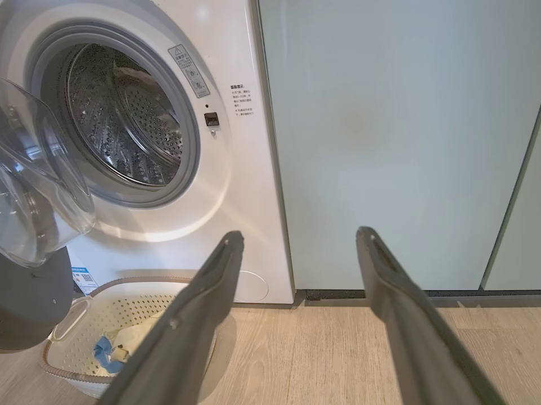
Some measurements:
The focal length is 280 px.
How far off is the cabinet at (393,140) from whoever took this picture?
About 0.433 m

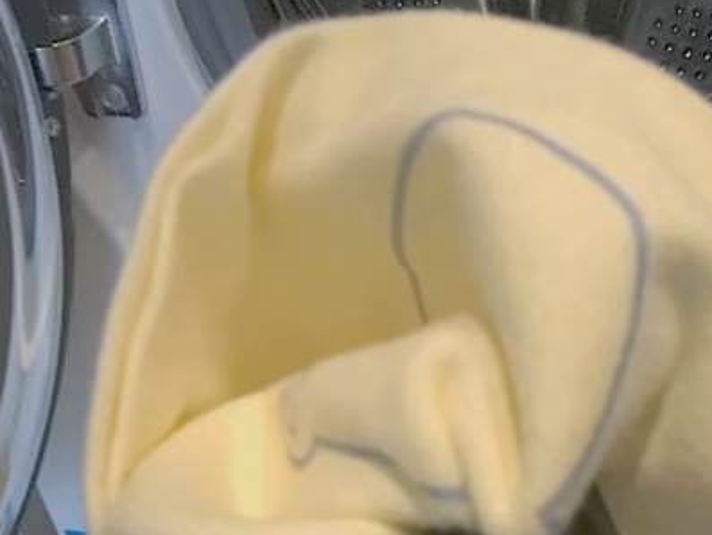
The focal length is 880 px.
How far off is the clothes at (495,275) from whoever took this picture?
About 0.087 m

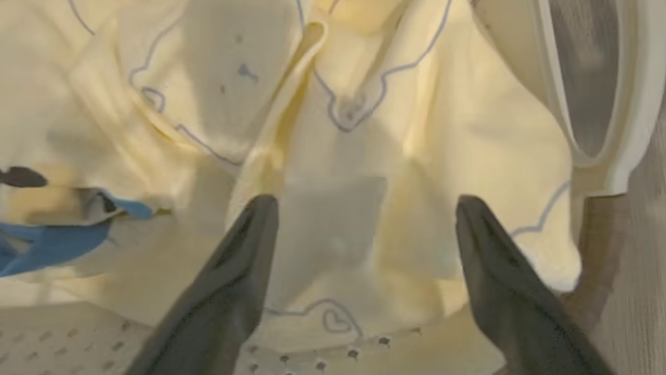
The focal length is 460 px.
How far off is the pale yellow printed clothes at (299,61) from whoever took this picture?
About 0.143 m

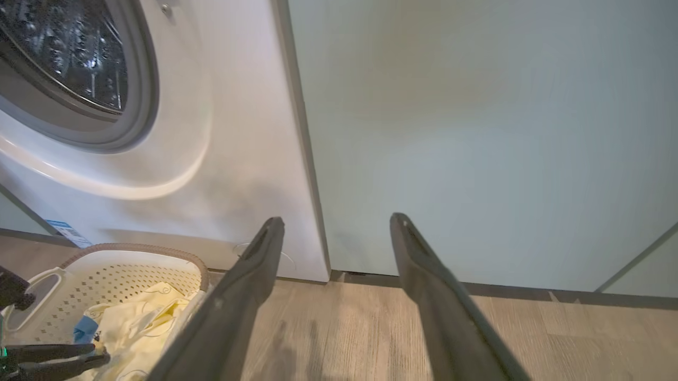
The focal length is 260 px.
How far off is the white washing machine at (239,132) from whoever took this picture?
About 0.268 m

